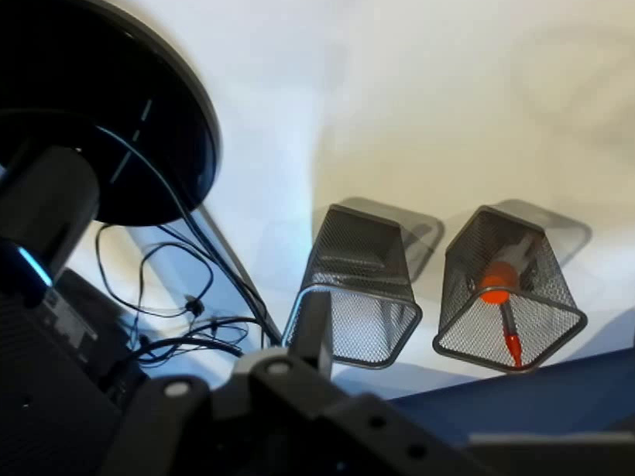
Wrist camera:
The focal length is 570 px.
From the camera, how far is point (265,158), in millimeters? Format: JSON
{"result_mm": 473}
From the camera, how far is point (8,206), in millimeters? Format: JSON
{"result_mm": 365}
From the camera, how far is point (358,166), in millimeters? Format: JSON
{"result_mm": 469}
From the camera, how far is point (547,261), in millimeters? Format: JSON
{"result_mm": 459}
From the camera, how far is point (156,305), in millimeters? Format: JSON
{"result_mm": 628}
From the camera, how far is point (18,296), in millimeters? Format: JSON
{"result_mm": 381}
